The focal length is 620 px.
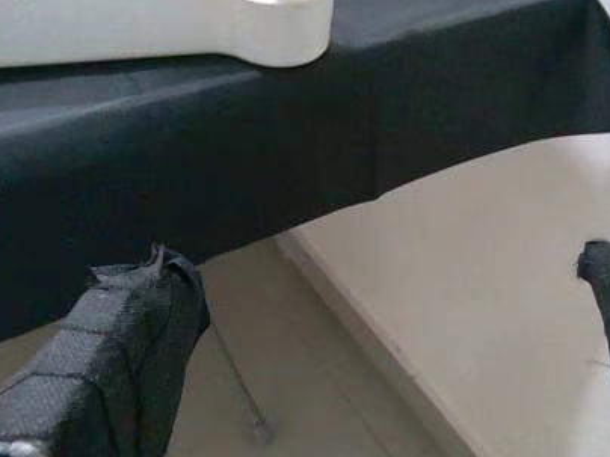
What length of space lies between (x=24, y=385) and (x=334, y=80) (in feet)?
1.02

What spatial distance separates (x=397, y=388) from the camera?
91.5 centimetres

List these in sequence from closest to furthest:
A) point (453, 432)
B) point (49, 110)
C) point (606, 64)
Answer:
point (49, 110) → point (606, 64) → point (453, 432)

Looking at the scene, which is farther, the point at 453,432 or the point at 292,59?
the point at 453,432

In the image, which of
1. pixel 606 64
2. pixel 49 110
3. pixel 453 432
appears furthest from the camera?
pixel 453 432

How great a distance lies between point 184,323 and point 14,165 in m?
0.24

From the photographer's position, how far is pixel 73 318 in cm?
7.9

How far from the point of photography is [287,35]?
0.33 m

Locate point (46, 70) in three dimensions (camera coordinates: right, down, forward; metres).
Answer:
(-0.137, -0.084, 0.333)

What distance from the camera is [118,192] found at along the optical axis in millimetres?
331

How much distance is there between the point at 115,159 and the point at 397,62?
178mm

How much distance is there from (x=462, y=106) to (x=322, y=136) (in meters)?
0.12

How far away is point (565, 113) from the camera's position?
0.46 metres

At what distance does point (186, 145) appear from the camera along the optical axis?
33.4 centimetres

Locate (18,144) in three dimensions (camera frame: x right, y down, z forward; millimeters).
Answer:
(-134, -40, 298)

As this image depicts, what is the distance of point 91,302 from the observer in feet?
0.27

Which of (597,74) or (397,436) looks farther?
(397,436)

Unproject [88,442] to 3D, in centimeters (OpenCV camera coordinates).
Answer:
(-2.3, 2.3, 6.8)

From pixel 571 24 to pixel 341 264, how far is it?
56.9 centimetres

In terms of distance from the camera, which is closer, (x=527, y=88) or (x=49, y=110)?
(x=49, y=110)

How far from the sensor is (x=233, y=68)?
340 mm

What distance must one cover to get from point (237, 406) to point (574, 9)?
690mm

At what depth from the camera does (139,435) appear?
7.9 cm
